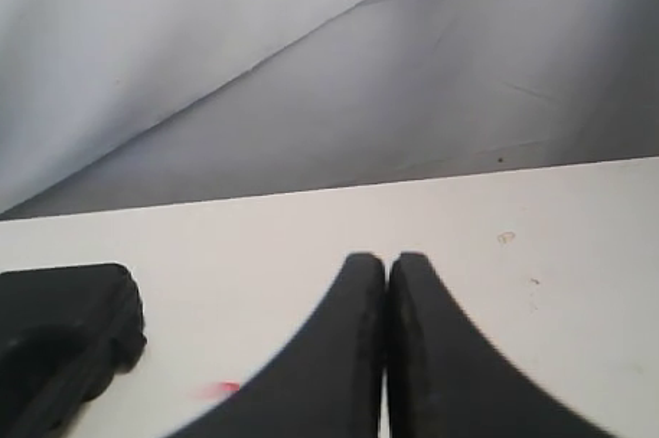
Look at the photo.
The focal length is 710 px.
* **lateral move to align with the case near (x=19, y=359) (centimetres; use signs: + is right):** -22
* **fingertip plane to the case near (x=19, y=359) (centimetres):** 27
